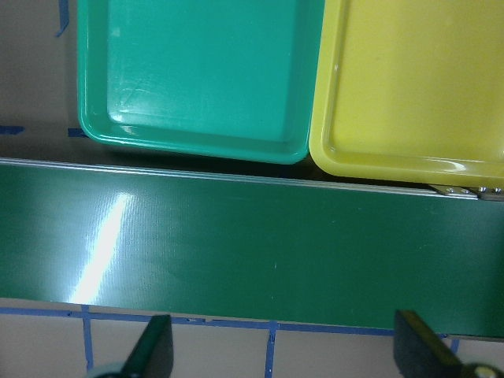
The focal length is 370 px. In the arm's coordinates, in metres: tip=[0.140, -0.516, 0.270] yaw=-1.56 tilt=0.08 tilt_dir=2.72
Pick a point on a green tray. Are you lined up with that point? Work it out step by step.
Green tray: at (191, 76)
Spot straight below the gripper: (273, 209)
Error right in the picture ≈ -0.086 m
Error up in the picture ≈ 0.134 m
Picture right, in the arm's axes = (cos(yaw), sin(yaw)) = (cos(-1.56), sin(-1.56)) = (0.011, -1.000)
Picture up, in the arm's axes = (-sin(yaw), cos(yaw)) = (1.000, 0.011)
Move = error right × picture right + error up × picture up = -0.086 × (0.011, -1.000) + 0.134 × (1.000, 0.011) = (0.133, 0.087) m
New position = tip + move = (0.140, -0.516) + (0.133, 0.087) = (0.273, -0.429) m
Length of the move = √(0.133² + 0.087²) = 0.159 m
Lined up (within 0.02 m)? 0.159 ≥ 0.02, so no
